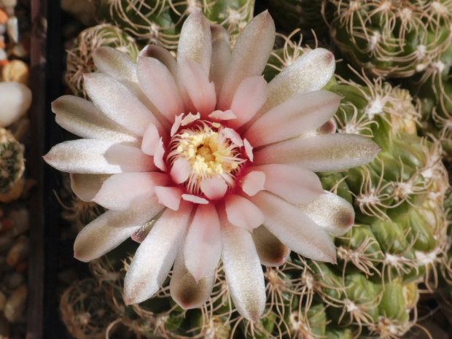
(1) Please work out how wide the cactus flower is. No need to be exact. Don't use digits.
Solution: Five centimetres.
